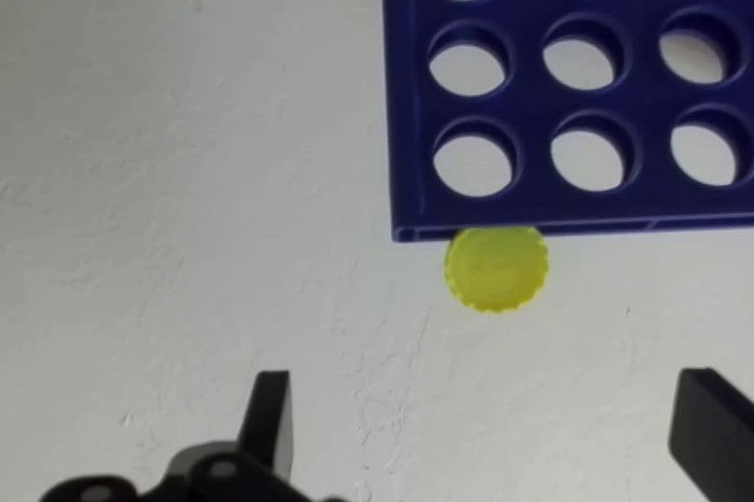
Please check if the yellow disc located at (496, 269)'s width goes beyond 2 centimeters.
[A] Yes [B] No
[A] Yes

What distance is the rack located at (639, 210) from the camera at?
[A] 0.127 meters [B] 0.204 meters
[B] 0.204 meters

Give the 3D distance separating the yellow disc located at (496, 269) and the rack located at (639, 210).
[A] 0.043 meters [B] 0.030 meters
[A] 0.043 meters

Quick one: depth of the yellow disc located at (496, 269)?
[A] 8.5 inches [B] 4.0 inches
[A] 8.5 inches

